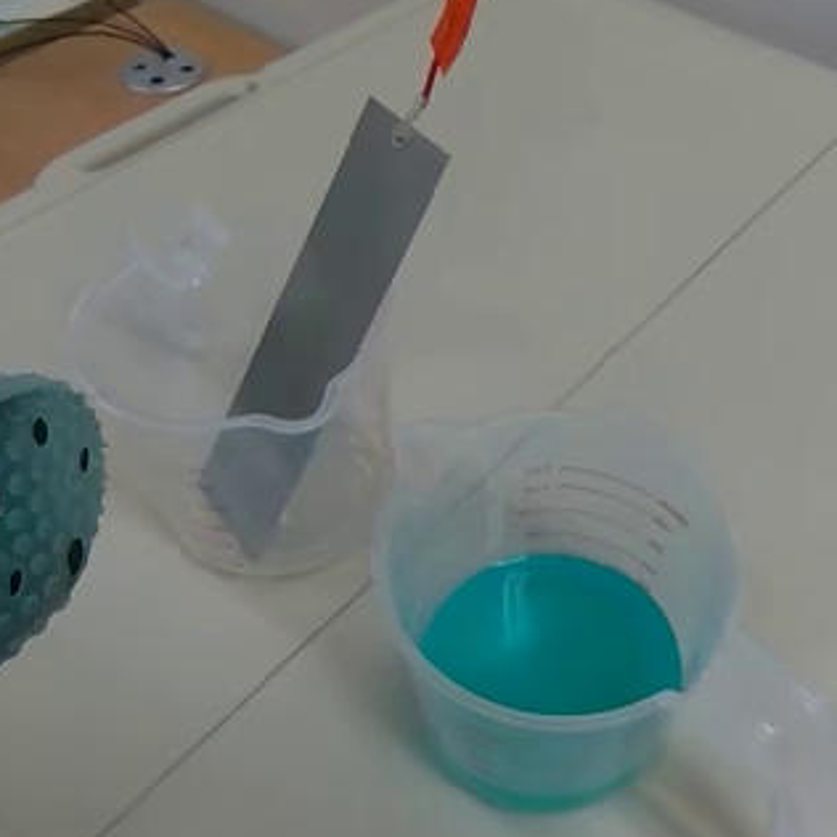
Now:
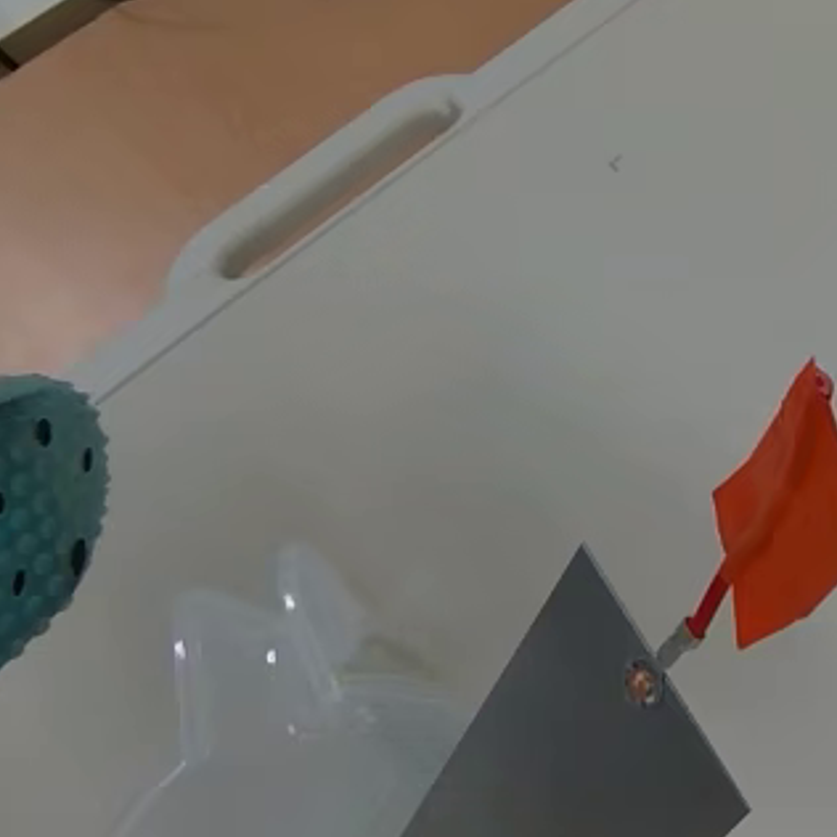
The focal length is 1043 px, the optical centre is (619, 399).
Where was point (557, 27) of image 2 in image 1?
[321, 46]
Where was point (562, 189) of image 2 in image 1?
[329, 129]
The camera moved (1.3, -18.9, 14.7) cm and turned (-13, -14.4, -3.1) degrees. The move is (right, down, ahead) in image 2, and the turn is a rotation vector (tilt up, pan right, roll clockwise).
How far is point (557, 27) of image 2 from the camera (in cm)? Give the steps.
In image 1: (321, 46)
Lens distortion: small
Corrected for the turn = (321, 46) rotated by (13, 14.4, 3.1) degrees = (602, -235)
Parallax in y = -235 − 27 = -262 px
Pixels from centre = -235 − 399 = -634 px
Depth = (focal length × move down − pixels from centre × move ahead) ÷ parallax = (1043 × (-18.9) − (-634) × 14.7) ÷ (-262) = (-19712.7 − (-9319.8)) ÷ (-262) = -10392.9 ÷ (-262) = 39.7 cm
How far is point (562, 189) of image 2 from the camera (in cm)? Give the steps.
In image 1: (329, 129)
Lens distortion: small
Corrected for the turn = (329, 129) rotated by (13, 14.4, 3.1) degrees = (608, -139)
Parallax in y = -139 − 189 = -328 px
Pixels from centre = -139 − 399 = -538 px
Depth = (focal length × move down − pixels from centre × move ahead) ÷ parallax = (1043 × (-18.9) − (-538) × 14.7) ÷ (-328) = (-19712.7 − (-7908.6)) ÷ (-328) = -11804.1 ÷ (-328) = 36.0 cm
